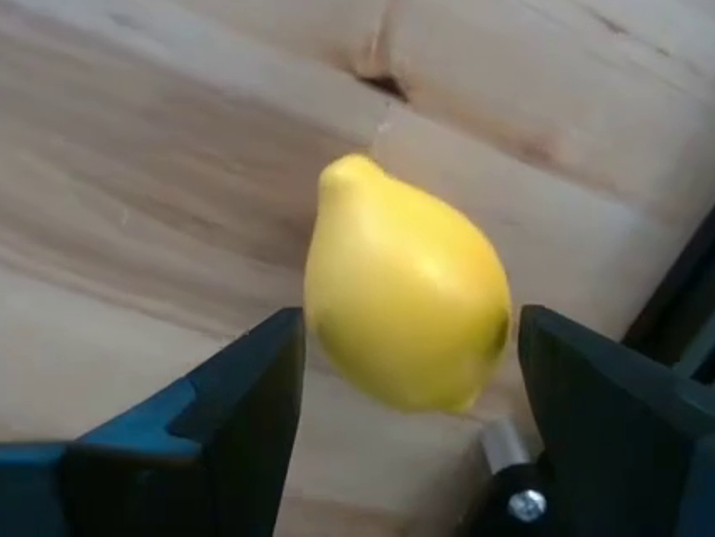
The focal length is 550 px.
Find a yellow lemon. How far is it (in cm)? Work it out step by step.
Pixel: (407, 287)
Opposite edges: (310, 242), (502, 354)
Span in the image = √((502 - 310)² + (354 - 242)²) = 222 px
Physical span ≈ 4.7 cm
Depth = focal length · physical span / span in the image = 550 · 4.7 / 222 = 11.6 cm
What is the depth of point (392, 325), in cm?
10.7
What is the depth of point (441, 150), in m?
0.133
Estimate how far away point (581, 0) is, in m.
0.122
